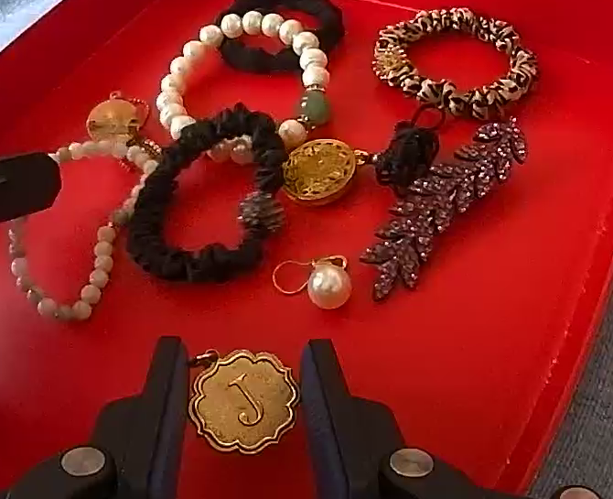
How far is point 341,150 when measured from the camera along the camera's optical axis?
0.576ft

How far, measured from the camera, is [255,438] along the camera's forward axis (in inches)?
4.65

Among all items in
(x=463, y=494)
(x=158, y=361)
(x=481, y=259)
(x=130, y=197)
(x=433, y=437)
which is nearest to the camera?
(x=463, y=494)

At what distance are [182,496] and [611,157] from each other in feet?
0.538

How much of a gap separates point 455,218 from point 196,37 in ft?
0.477

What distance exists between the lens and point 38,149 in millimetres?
211

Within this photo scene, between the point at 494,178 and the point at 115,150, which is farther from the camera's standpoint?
the point at 115,150

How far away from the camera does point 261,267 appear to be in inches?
6.43

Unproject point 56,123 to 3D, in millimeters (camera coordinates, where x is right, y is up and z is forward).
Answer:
(-106, 53, 218)

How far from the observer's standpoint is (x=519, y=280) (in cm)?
14.8

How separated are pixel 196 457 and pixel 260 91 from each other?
0.135 metres

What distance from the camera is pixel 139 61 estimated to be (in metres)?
0.231

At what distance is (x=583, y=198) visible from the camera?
15.8 centimetres

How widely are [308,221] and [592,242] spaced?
86 mm

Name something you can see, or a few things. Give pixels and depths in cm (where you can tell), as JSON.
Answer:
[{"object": "small bead bracelet", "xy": [65, 282]}, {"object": "leopard scrunchie", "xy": [459, 66], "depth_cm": 19.6}, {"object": "pearl bracelet", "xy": [180, 69]}, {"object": "red tray", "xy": [597, 218], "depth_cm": 15.4}, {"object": "purple leaf brooch", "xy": [442, 208], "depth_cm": 15.5}, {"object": "pearl earring", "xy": [328, 285], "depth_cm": 14.6}]

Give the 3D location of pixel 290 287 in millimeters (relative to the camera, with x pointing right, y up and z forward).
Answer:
(-4, -11, 158)

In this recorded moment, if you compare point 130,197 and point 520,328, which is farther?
point 130,197

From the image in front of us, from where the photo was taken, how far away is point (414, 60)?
0.202 m
